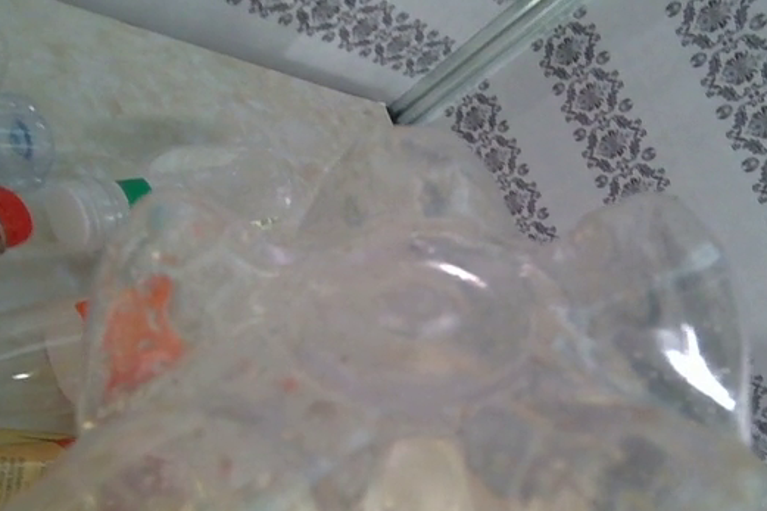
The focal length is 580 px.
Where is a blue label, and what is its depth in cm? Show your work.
Position in the image: (19, 136)
Edge pixels: (16, 121), (25, 158)
Size in pixels = sqrt((25 - 16)^2 + (158 - 121)^2) = 38 px
Actual size ≈ 1.9 cm
Depth = focal length * actual size / size in pixels = 580 * 1.9 / 38 = 29.0 cm
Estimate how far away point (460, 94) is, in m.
0.73
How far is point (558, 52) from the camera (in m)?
0.66
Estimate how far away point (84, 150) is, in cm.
37.7
